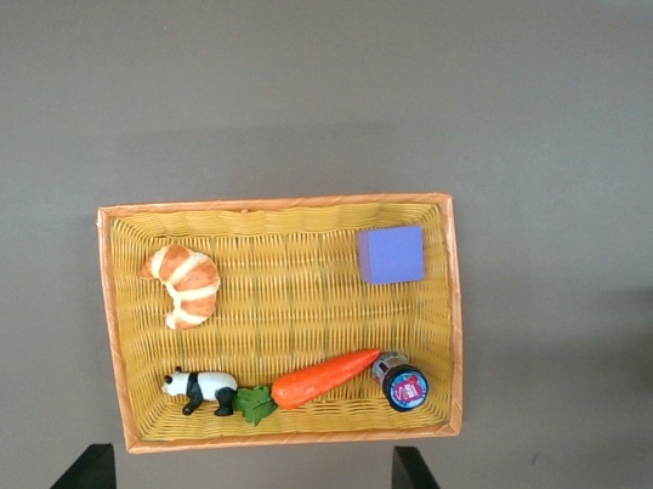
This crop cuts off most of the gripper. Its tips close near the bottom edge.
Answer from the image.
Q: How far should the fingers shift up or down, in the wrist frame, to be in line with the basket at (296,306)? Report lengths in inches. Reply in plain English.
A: 0.5 inches up relative to the gripper axis.
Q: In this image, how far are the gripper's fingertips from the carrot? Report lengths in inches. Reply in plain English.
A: Estimated at 15.9 inches.
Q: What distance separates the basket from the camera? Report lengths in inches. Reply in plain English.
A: Estimated at 23.3 inches.
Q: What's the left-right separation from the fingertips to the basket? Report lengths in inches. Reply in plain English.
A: 1.1 inches right to line up with the basket.
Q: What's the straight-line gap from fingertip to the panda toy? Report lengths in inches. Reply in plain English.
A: approx 16.3 inches
